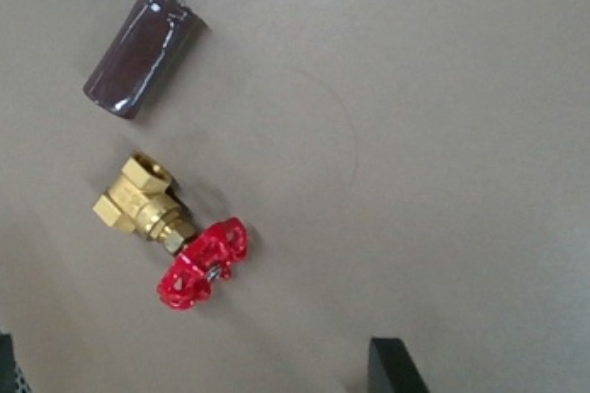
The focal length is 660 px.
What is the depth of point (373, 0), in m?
0.32
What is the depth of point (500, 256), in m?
0.31
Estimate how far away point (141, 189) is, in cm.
31.8
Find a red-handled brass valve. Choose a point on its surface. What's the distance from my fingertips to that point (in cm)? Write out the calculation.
Where the fingertips would meet: at (190, 377), depth ≈ 16.4 cm
Red-handled brass valve: at (141, 206), depth ≈ 31.8 cm
Forward = object depth - fingertip depth = 31.8 - 16.4 = 15.4 cm
Right of the fingertips ≈ -3.3 cm
Down from the fingertips ≈ -2.4 cm
Straight-line distance = √(forward² + right² + down²) = √(15.4² + (-3.3)² + (-2.4)²) = 15.9 cm
